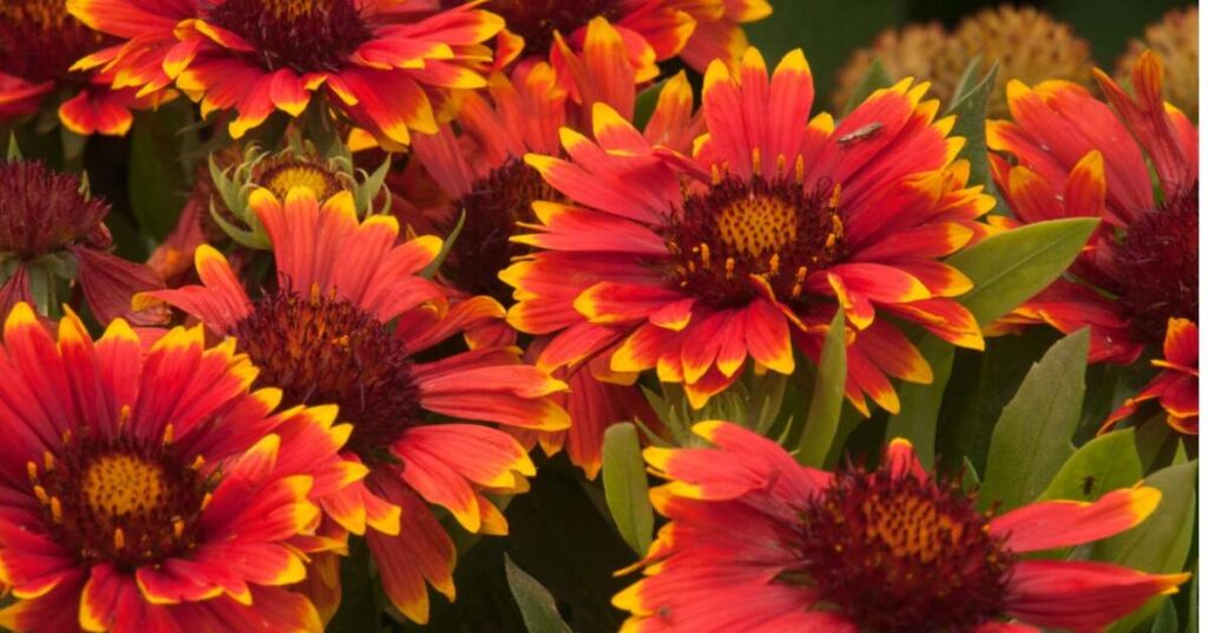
1. What is the longest measurement of the dark red flower center located at (335, 363), in mm? Number only.
32
2. Using depth, how far is the red petal with yellow edge located at (1074, 520) from the dark red flower center located at (335, 363), in mm? Number only.
122
3. Looking at this photo, what's the depth of the yellow flower center located at (910, 527), in mm? Number only.
435
4. Distance from the yellow flower center located at (910, 527) to the green leaf located at (1038, 425), in mm? Number only.
47
